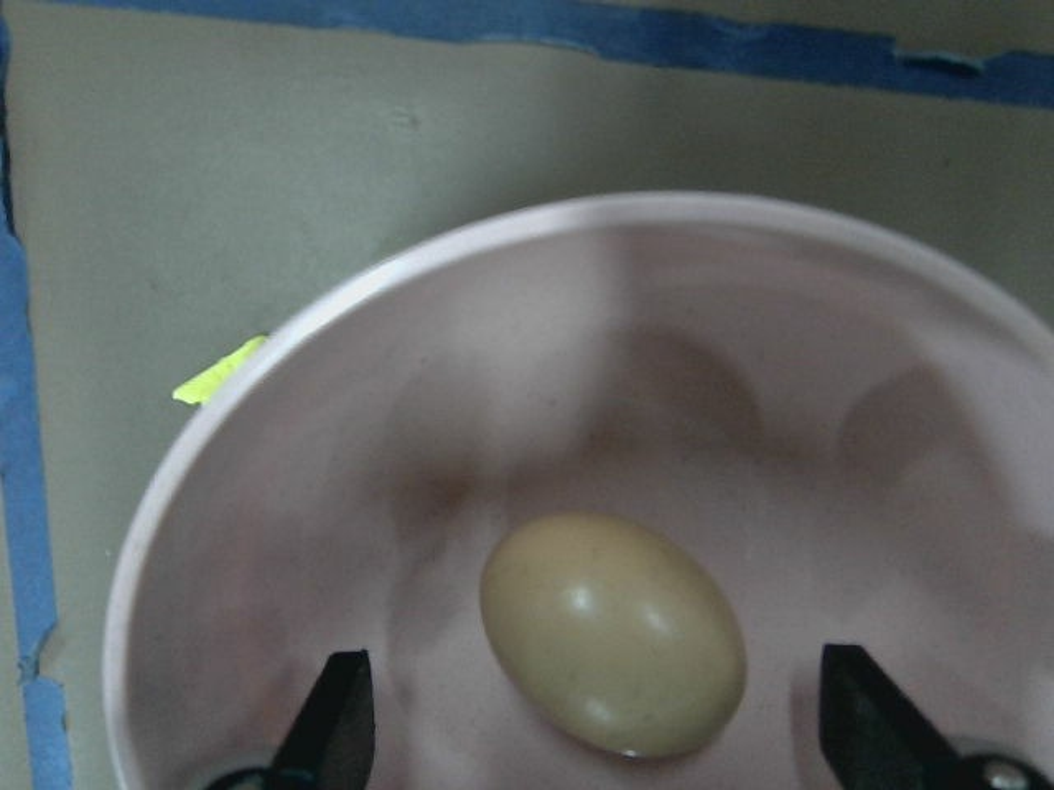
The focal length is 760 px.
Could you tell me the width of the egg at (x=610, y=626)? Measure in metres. 0.06 metres.
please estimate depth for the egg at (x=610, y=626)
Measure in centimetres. 14 centimetres.
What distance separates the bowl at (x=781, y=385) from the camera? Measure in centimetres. 15 centimetres.
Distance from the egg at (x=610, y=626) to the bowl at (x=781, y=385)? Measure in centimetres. 6 centimetres.
